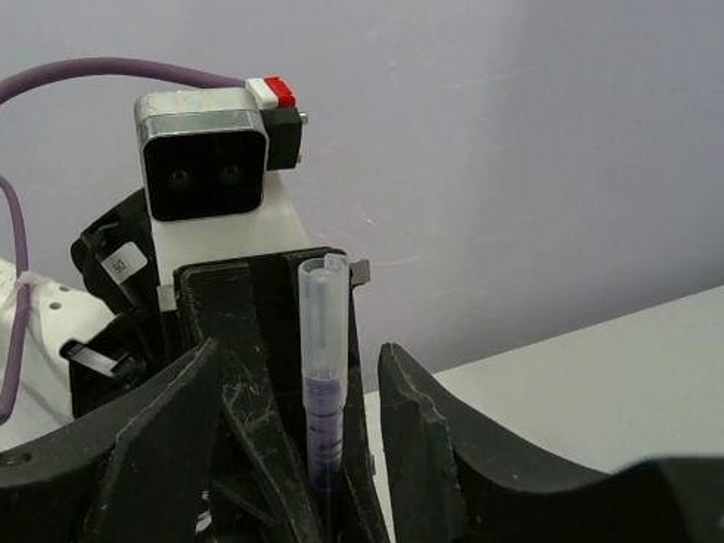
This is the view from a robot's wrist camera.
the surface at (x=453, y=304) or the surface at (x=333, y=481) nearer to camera The surface at (x=333, y=481).
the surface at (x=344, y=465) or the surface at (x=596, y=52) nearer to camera The surface at (x=344, y=465).
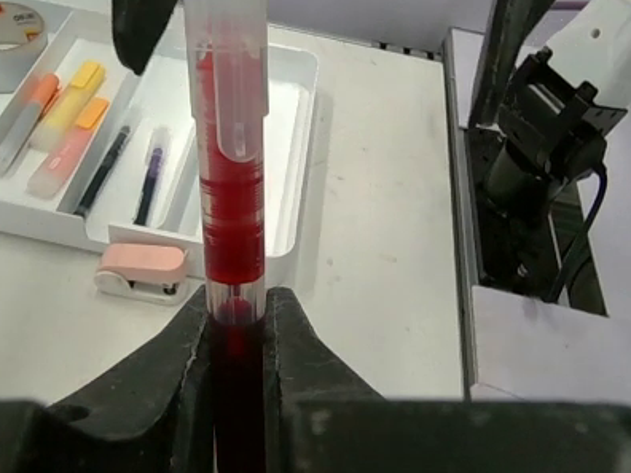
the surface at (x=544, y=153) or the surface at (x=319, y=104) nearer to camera The surface at (x=544, y=153).
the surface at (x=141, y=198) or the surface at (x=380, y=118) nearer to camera The surface at (x=141, y=198).
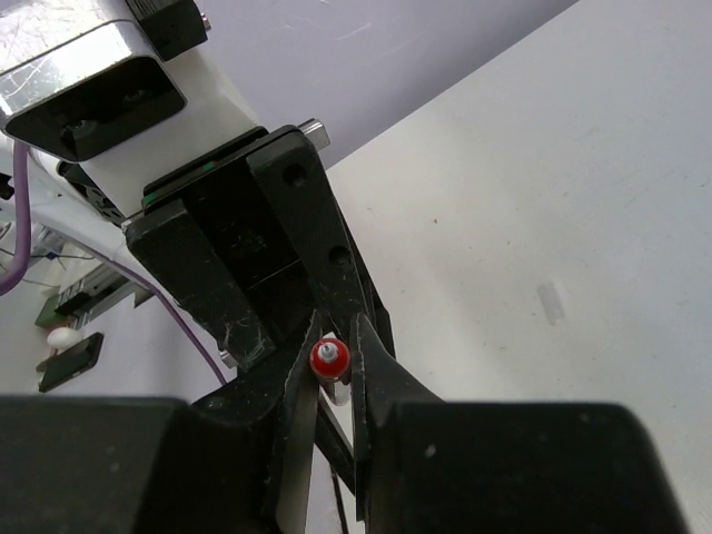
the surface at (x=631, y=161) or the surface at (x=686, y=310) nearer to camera The surface at (x=686, y=310).
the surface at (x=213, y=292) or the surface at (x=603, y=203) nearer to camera The surface at (x=213, y=292).
